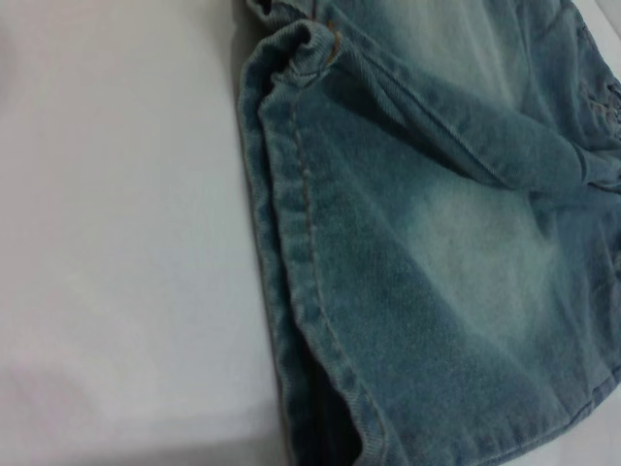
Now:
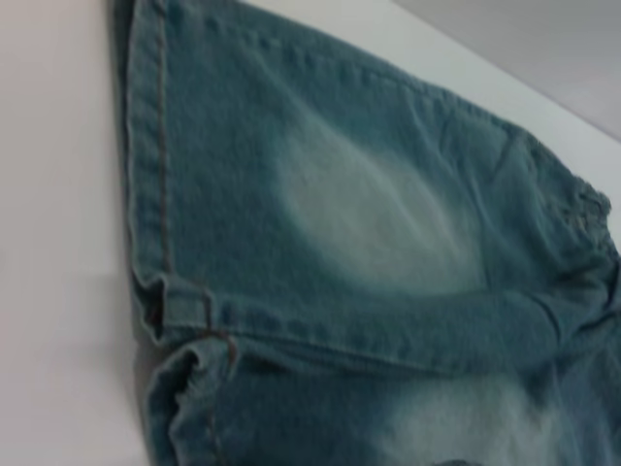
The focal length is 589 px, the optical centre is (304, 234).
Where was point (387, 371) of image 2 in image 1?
[441, 140]
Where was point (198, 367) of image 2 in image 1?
[307, 45]
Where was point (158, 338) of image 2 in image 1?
[266, 13]
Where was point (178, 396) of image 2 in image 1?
[274, 76]
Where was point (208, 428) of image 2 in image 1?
[290, 120]
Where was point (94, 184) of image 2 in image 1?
out of view
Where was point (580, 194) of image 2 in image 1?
[608, 85]
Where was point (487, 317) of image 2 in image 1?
[530, 132]
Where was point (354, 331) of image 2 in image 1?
[427, 85]
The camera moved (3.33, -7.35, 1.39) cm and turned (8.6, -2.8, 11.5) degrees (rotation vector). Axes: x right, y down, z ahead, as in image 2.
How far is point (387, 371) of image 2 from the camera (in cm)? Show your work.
Match in image 1: (441, 140)
Lens distortion: small
Without the rotation = (441, 140) rotated by (-8.6, 2.8, -11.5) degrees = (456, 200)
Parallax in y = 200 - 371 = -171 px
Pixels from centre = 200 - 234 = -34 px
Depth = (focal length * move down - pixels from centre * move ahead) / parallax = (589 * (-7.35) - (-34) * 1.39) / (-171) = (-4329.15 - (-47.26)) / (-171) = -4281.89 / (-171) = 25.0 cm
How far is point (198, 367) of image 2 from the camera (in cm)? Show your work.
Match in image 1: (307, 45)
Lens distortion: small
Without the rotation = (307, 45) rotated by (-8.6, 2.8, -11.5) degrees = (307, 138)
Parallax in y = 138 - 367 = -229 px
Pixels from centre = 138 - 234 = -96 px
Depth = (focal length * move down - pixels from centre * move ahead) / parallax = (589 * (-7.35) - (-96) * 1.39) / (-229) = (-4329.15 - (-133.44)) / (-229) = -4195.71 / (-229) = 18.3 cm
